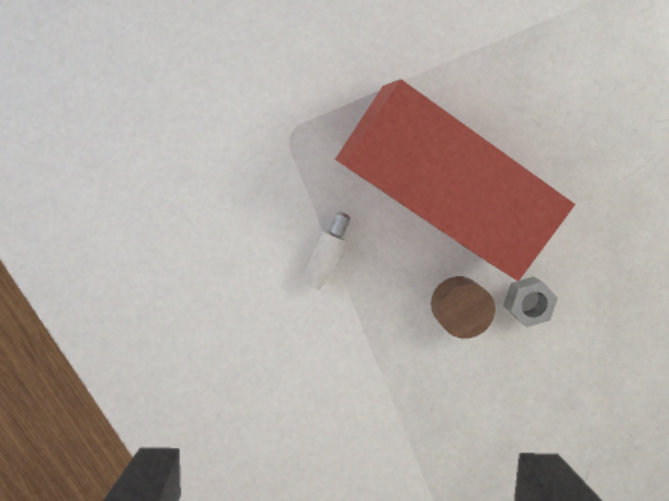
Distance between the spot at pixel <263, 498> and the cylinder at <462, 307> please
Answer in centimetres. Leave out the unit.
18.3
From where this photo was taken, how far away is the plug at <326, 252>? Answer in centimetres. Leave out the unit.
35.7
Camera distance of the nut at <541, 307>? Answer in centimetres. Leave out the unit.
38.5
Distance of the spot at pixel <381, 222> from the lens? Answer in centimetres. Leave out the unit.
37.2
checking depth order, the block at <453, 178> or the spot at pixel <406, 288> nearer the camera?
block at <453, 178>
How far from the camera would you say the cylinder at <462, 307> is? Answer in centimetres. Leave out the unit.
36.6
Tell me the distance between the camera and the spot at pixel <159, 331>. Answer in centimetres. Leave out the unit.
37.1
